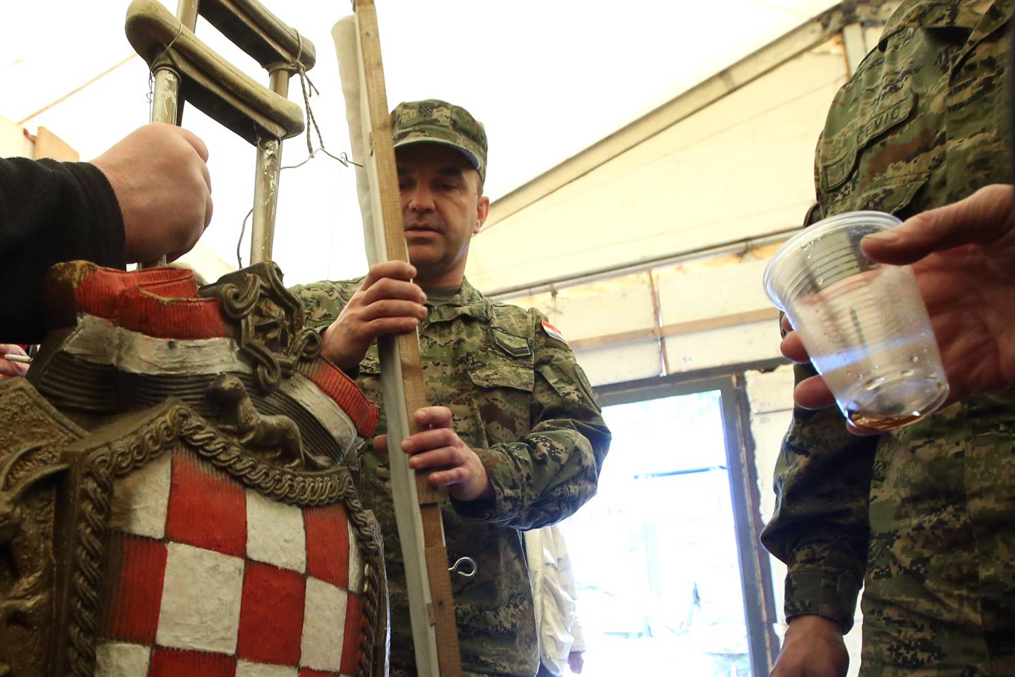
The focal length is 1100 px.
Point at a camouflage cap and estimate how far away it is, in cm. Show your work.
Pixel: (441, 129)
Endpoints: (392, 111), (487, 146)
Span in pixels = sqrt((487 - 392)**2 + (146 - 111)**2) = 101 px
Physical span ~ 17.3 cm
Depth = focal length * physical span / span in pixels = 1100 * 17.3 / 101 = 188.4 cm
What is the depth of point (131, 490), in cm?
97.3
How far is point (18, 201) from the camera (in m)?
0.969
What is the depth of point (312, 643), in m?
1.091
